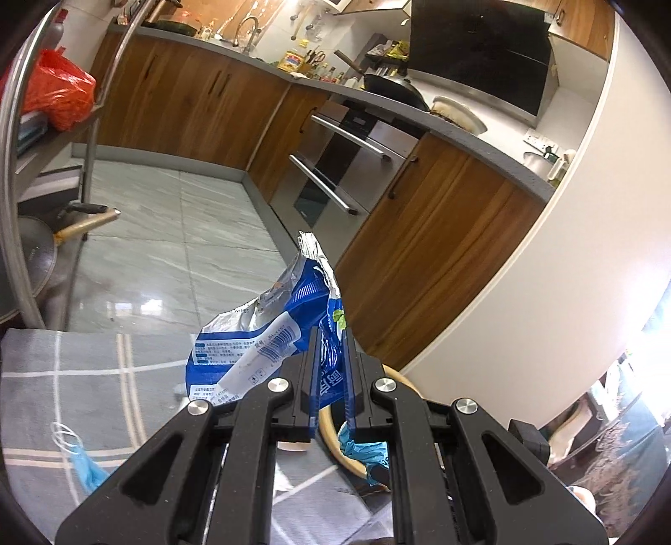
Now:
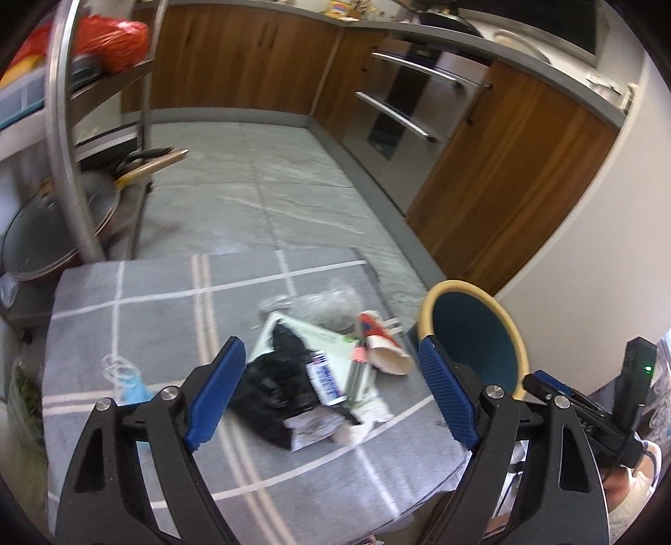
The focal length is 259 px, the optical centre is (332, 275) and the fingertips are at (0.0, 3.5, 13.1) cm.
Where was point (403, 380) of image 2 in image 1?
[303, 455]
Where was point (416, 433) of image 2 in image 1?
[318, 498]
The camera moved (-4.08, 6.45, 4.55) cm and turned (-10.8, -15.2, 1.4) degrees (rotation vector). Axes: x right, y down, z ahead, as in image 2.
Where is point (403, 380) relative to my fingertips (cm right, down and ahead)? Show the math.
Same point in image 1: (303, 455)
Lens distortion: too large to triangulate
Estimated depth ≈ 31.3 cm
Right of the camera ≈ 9.4 cm
Down from the camera ≈ 14.0 cm
Offset = (right, down, depth) − fingertips = (9.4, 14.0, 31.3) − (0.0, 3.5, 13.1) = (9.4, 10.5, 18.2) cm
Would closing now pinch that exact spot? no
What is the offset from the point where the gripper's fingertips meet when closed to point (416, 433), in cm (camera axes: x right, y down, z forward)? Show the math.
Same point in image 1: (318, 498)
Lens distortion: too large to triangulate
Estimated depth ≈ 26.6 cm
Right of the camera ≈ 10.5 cm
Down from the camera ≈ 19.8 cm
Offset = (right, down, depth) − fingertips = (10.5, 19.8, 26.6) − (0.0, 3.5, 13.1) = (10.5, 16.3, 13.5) cm
Would closing now pinch that exact spot? no
